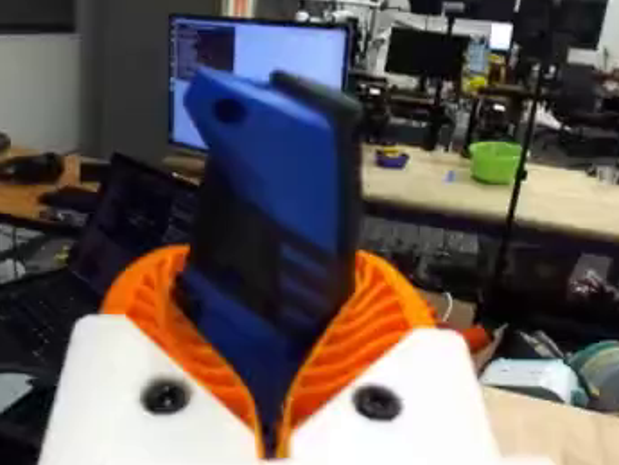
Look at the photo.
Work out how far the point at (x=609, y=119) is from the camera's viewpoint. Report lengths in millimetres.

Around 5977 mm.

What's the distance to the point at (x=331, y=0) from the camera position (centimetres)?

The depth is 559.0 cm.

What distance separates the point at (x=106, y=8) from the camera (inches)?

Its depth is about 125.1 in.

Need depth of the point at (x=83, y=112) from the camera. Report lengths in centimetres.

That's 334.2 cm.

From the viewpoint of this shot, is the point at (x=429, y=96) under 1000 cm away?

Yes.

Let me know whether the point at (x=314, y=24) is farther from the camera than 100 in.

No.

